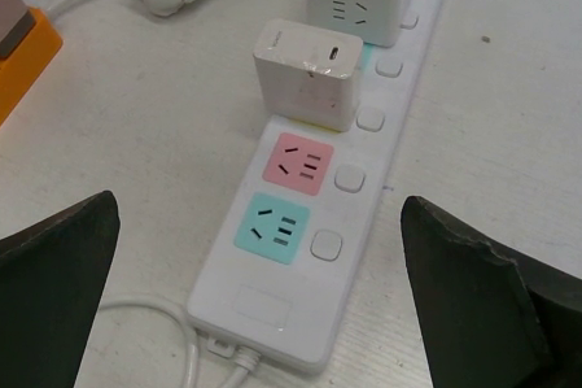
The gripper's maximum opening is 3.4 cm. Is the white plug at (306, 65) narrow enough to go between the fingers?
No
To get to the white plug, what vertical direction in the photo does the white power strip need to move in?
Up
